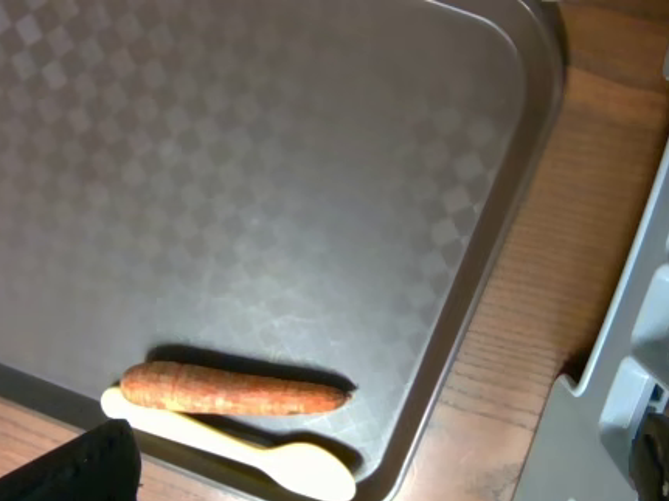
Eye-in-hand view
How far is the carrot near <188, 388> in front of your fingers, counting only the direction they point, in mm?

about 150 mm

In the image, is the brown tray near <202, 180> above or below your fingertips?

above

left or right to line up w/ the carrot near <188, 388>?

left

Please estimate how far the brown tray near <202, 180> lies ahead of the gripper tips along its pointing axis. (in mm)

about 194 mm

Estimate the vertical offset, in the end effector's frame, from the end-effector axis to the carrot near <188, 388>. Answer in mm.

down by 97 mm

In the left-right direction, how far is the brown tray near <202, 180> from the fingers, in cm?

left by 9.4 cm

